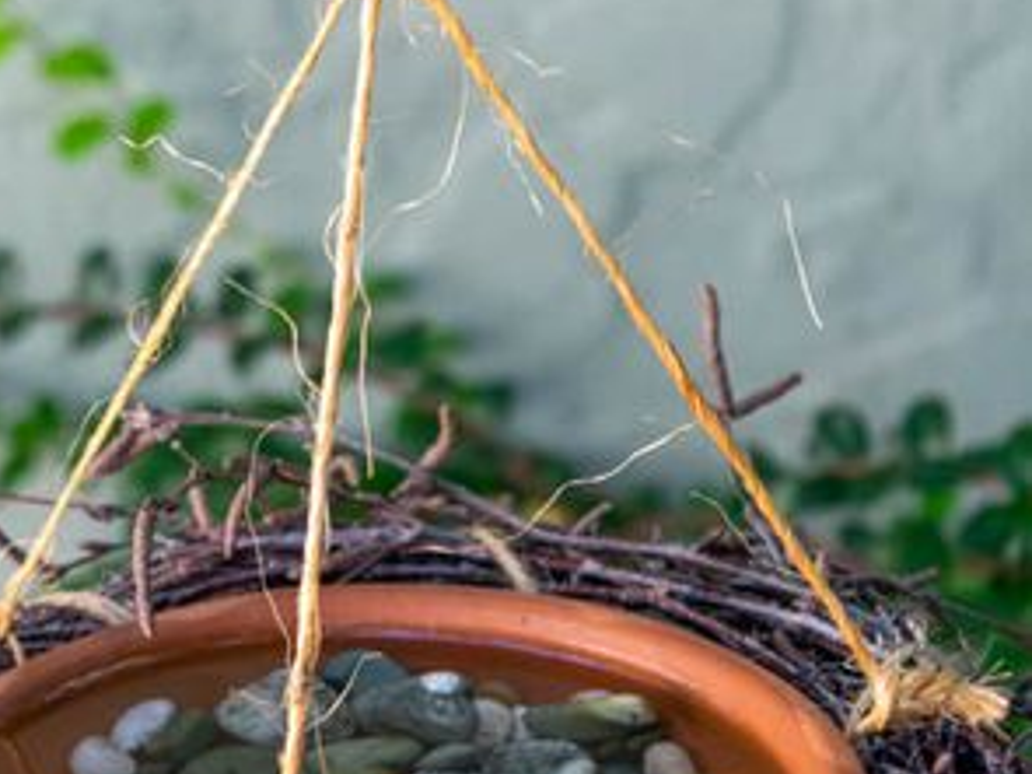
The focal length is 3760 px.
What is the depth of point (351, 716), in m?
1.009
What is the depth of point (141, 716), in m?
1.012
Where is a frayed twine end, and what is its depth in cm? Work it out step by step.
Location: (925, 698)
Endpoints: (855, 705), (1005, 698)
Size in the image = √((1005 - 855)² + (705 - 698)²) = 150 px
Real size ≈ 3.9 cm
Distance from the camera = focal length × real size / size in the image = 3760 × 3.9 / 150 = 97.8 cm
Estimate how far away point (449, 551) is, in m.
1.079
